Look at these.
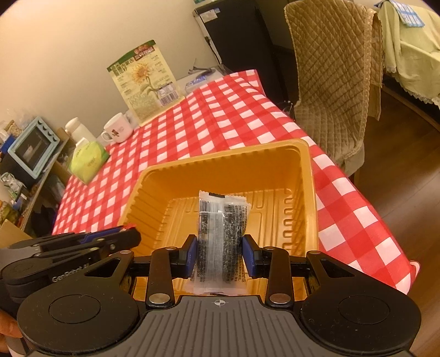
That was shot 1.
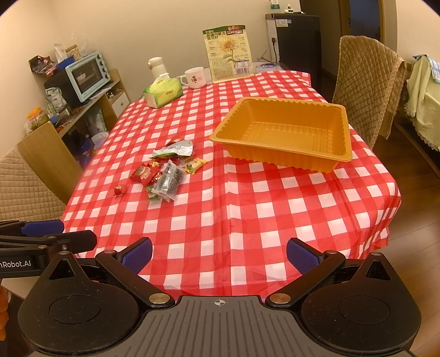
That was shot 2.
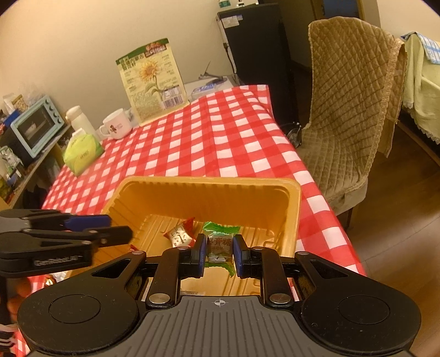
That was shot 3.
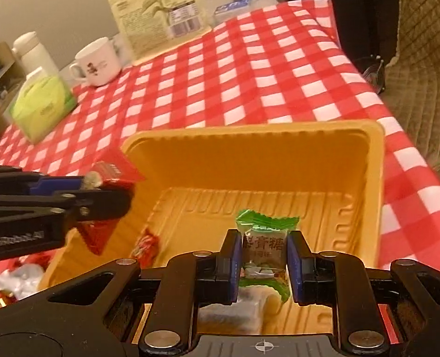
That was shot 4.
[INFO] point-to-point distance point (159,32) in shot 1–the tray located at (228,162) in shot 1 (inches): 47
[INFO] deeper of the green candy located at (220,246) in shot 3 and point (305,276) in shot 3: green candy located at (220,246) in shot 3
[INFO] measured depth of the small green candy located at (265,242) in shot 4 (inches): 5
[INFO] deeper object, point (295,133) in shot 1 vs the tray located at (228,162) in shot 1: point (295,133) in shot 1
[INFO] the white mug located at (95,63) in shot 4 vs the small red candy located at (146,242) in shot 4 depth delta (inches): 14
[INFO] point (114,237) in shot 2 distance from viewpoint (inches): 14
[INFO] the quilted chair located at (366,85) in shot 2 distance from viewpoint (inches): 28
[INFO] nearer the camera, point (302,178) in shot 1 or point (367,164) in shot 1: point (302,178) in shot 1
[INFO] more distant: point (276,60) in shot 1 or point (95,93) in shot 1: point (95,93) in shot 1
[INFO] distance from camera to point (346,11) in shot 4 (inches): 39
